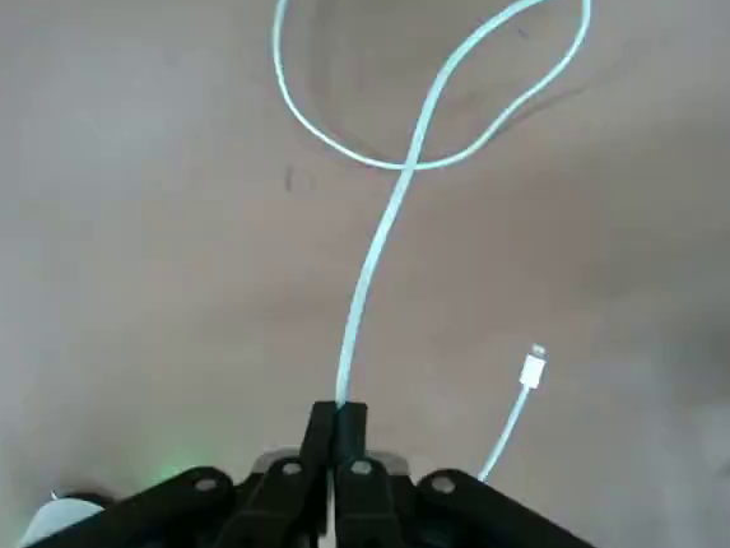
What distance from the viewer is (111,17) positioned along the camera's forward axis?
389mm

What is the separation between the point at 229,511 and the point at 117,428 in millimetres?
515

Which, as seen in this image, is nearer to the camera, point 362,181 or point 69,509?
point 362,181

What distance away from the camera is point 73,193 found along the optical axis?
0.444 metres

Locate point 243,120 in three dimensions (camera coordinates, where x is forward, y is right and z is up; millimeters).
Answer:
(397, -97, 124)

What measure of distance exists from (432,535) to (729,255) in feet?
1.234

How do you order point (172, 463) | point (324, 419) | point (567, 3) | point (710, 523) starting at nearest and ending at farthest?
point (324, 419), point (567, 3), point (710, 523), point (172, 463)

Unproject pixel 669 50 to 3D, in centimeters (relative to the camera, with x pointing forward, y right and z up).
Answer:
(33.1, 20.8, 15.3)

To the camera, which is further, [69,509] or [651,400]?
[69,509]

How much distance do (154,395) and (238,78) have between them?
32.2 cm

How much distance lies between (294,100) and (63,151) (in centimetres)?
21.9

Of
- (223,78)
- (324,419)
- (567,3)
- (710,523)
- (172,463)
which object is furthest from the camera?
(172,463)

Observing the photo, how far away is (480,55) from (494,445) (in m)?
0.331

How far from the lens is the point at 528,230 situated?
1.264 ft

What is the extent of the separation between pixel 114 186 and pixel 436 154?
0.283 m

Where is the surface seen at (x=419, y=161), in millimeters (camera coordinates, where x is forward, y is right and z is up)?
(383, 43, 88)

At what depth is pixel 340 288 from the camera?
42.9cm

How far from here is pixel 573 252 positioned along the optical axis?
0.384 meters

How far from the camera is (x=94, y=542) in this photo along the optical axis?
0.086m

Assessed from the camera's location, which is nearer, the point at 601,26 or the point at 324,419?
the point at 324,419

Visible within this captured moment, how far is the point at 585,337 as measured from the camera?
0.404 m

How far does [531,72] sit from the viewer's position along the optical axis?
0.350m

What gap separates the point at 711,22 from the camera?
1.057ft
